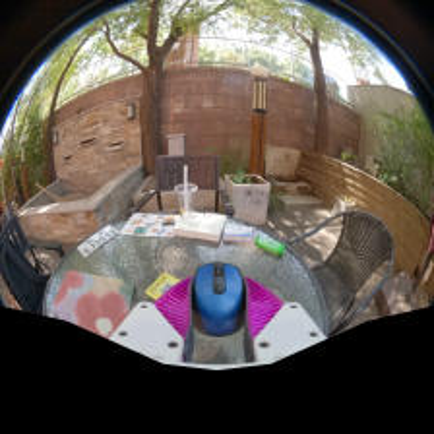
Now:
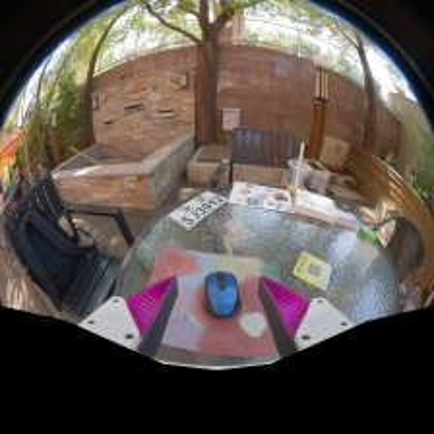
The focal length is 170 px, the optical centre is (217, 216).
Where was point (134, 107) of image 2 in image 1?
[87, 142]
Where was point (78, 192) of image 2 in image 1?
[43, 229]
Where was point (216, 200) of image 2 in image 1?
[110, 232]
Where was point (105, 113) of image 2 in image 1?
[64, 148]
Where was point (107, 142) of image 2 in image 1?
[67, 177]
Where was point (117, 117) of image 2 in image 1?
[74, 152]
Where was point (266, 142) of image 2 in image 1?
[188, 167]
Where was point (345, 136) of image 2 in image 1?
[295, 143]
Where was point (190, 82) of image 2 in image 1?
[136, 112]
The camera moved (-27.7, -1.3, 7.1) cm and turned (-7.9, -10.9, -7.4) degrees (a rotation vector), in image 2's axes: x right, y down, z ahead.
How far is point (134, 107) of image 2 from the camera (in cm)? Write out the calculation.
Same point in image 1: (87, 142)
Lens distortion: too large to triangulate
Depth by eye: about 249.6 cm
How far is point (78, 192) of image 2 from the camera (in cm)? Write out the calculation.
Same point in image 1: (43, 229)
Lens distortion: too large to triangulate
Depth by eye: about 165.3 cm
